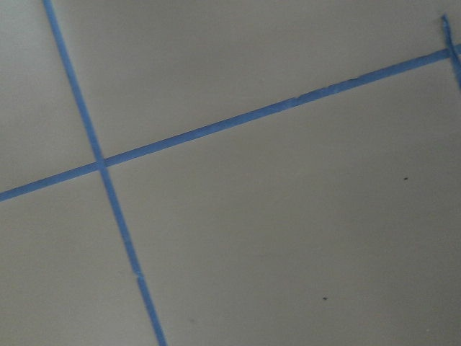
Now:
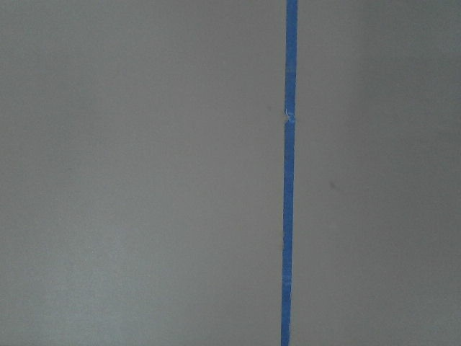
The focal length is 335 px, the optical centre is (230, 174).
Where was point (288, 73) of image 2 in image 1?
[126, 241]
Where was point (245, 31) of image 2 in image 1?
[85, 219]
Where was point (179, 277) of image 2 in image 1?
out of view
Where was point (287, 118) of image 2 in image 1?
[137, 276]
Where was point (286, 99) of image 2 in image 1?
[131, 261]
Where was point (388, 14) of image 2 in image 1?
[186, 177]
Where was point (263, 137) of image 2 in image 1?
[124, 295]
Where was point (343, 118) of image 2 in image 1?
[180, 264]
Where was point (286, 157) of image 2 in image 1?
[146, 306]
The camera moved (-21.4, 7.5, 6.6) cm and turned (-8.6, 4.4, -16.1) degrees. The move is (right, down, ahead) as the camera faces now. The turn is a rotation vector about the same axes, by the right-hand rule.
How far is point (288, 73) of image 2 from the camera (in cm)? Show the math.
Match in image 1: (126, 241)
Lens distortion: small
Corrected for the turn = (126, 241) rotated by (8.6, -4.4, 16.1) degrees = (91, 156)
Disparity in x = 91 - 288 = -197 px
Pixels from centre = 91 - 230 = -139 px
Depth = (focal length · move right - pixels from centre · move ahead) / disparity = (335 · (-21.4) - (-139) · 6.6) / (-197) = (-7169 - (-917.4)) / (-197) = -6251.6 / (-197) = 31.7 cm
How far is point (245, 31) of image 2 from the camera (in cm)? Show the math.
Match in image 1: (85, 219)
Lens distortion: small
Corrected for the turn = (85, 219) rotated by (8.6, -4.4, 16.1) degrees = (54, 123)
Disparity in x = 54 - 245 = -191 px
Pixels from centre = 54 - 230 = -176 px
Depth = (focal length · move right - pixels from centre · move ahead) / disparity = (335 · (-21.4) - (-176) · 6.6) / (-191) = (-7169 - (-1161.6)) / (-191) = -6007.4 / (-191) = 31.5 cm
